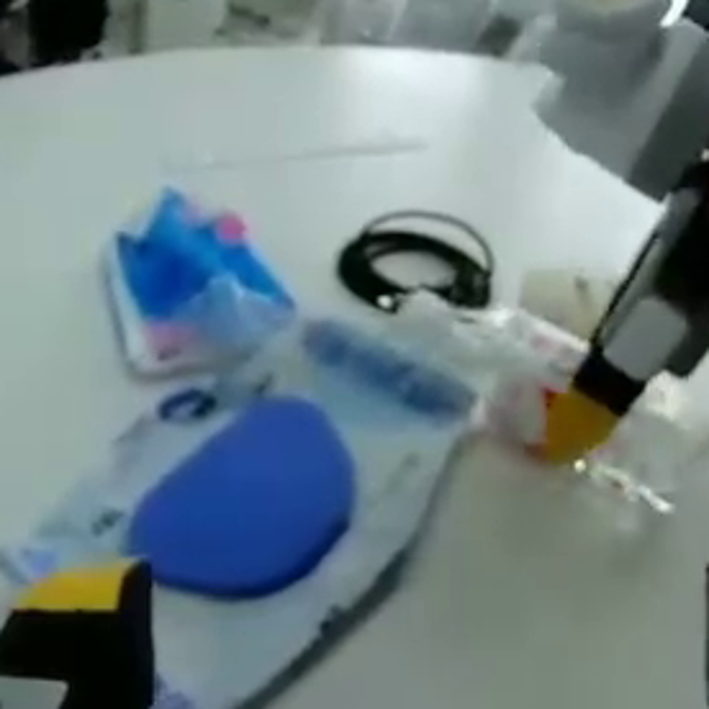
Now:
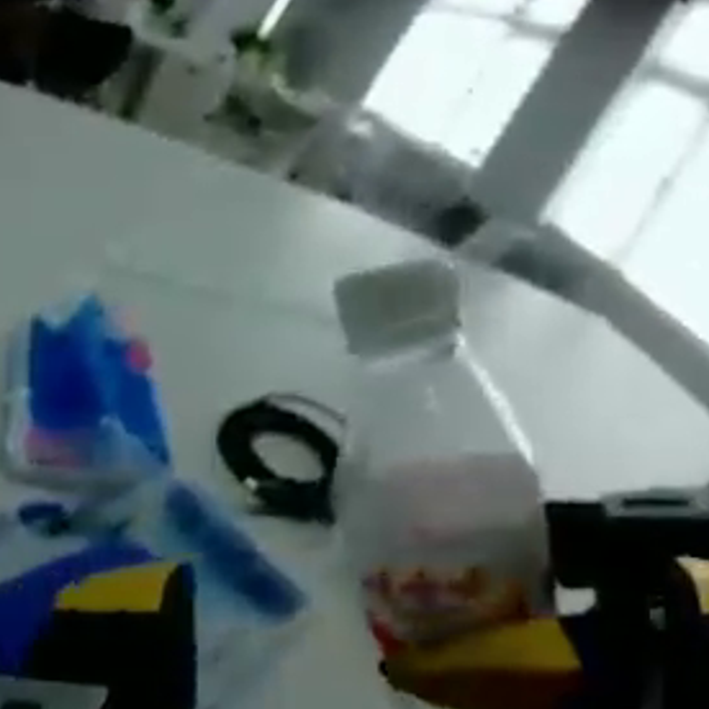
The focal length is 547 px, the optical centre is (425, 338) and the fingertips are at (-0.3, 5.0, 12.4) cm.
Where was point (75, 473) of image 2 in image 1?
[203, 354]
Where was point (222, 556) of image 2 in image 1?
[377, 376]
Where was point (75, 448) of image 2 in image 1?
[196, 329]
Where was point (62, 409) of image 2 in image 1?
[171, 300]
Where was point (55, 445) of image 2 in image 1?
[175, 334]
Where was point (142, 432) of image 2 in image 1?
[261, 288]
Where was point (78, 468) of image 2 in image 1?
[204, 348]
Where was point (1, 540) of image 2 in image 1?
[146, 444]
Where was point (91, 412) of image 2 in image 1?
[200, 291]
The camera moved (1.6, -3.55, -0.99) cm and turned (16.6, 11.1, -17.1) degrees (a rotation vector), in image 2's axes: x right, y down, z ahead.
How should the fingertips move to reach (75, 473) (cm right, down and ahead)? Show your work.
Match in image 1: (203, 354)
Lens distortion: too large to triangulate
Depth by eye ~ 24.5 cm
Right of the camera ~ -18.9 cm
Down from the camera ~ 7.3 cm
From the fingertips = (right, down, depth) - fingertips = (-18.9, 7.3, 24.5) - (-0.3, 5.0, 12.4) = (-18.6, 2.3, 12.1) cm
Would closing now pinch that exact spot? no
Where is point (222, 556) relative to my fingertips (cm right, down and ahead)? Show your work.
Match in image 1: (377, 376)
Lens distortion: too large to triangulate
Depth by eye ~ 25.3 cm
Right of the camera ~ -10.5 cm
Down from the camera ~ 11.3 cm
From the fingertips = (right, down, depth) - fingertips = (-10.5, 11.3, 25.3) - (-0.3, 5.0, 12.4) = (-10.2, 6.3, 12.9) cm
Would closing now pinch that exact spot? no
